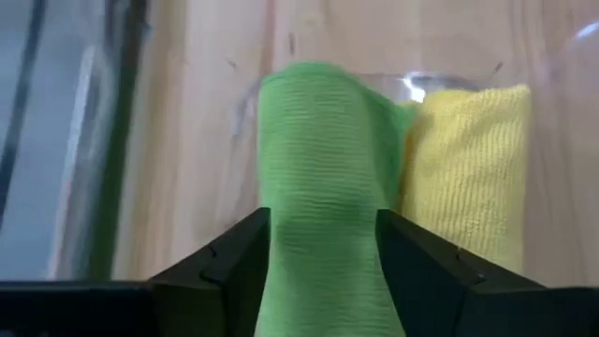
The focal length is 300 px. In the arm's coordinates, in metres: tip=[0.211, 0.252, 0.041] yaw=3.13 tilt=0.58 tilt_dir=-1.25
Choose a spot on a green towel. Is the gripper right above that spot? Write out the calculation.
Green towel: pixel (322, 187)
Where the gripper would land: (330, 224)
Offset right in the image ≈ -0.002 m
Offset up in the image ≈ 0.014 m
Image right, in the arm's axes = (cos(yaw), sin(yaw)) = (cos(3.13), sin(3.13)) = (-1.000, 0.012)
Image up, in the arm's axes = (-sin(yaw), cos(yaw)) = (-0.012, -1.000)
Move = offset right × image right + offset up × image up = -0.002 × (-1.000, 0.012) + 0.014 × (-0.012, -1.000) = (0.002, -0.014) m
Goal = tip + move = (0.211, 0.252) + (0.002, -0.014) = (0.213, 0.238) m
Distance to move = √(0.002² + (-0.014)²) = 0.014 m
Lined up (within 0.02 m)? 0.014 < 0.02, so yes
